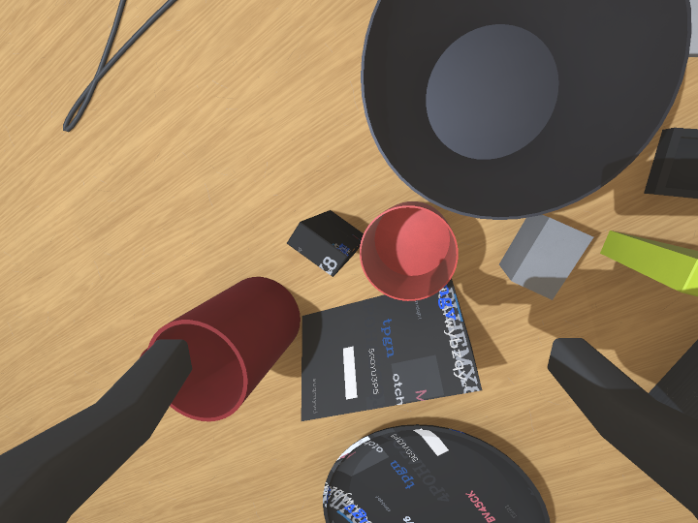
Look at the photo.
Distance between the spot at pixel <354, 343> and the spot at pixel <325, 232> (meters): 0.108
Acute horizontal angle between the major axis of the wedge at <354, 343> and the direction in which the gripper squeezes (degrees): 19
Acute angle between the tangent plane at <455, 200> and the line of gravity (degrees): 20
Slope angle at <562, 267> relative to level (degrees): 0
